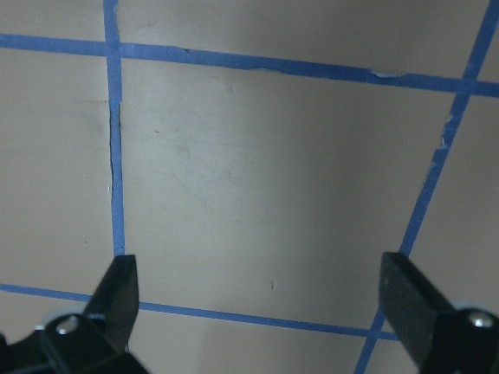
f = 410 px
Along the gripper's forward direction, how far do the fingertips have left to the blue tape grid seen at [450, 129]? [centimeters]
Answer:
That'd be 13.8 centimeters.
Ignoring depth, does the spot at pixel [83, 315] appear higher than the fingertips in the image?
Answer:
No.
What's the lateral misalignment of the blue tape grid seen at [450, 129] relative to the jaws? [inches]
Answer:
Approximately 5.5 inches to the right.
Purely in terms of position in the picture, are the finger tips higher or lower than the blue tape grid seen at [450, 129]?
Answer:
In the picture, the finger tips appear lower than the blue tape grid seen at [450, 129].
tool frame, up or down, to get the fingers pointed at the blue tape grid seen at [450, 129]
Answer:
Move the gripper up.
